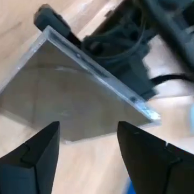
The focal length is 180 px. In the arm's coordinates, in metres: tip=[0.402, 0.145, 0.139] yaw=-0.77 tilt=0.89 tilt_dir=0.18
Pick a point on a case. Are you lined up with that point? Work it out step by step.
Case: at (67, 97)
Where the gripper would land if lowered vertically: (17, 141)
Gap right in the image ≈ 0.014 m
Gap up in the image ≈ 0.036 m
Image right, in the arm's axes = (cos(yaw), sin(yaw)) = (cos(-0.77), sin(-0.77)) = (0.718, -0.696)
Image up, in the arm's axes = (-sin(yaw), cos(yaw)) = (0.696, 0.718)
Move = gap right · image right + gap up · image up = 0.014 · (0.718, -0.696) + 0.036 · (0.696, 0.718) = (0.035, 0.016) m
Target = tip + move = (0.402, 0.145) + (0.035, 0.016) = (0.437, 0.161) m
Distance to move = √(0.035² + 0.016²) = 0.038 m
Lined up (within 0.02 m)? 0.038 ≥ 0.02, so no
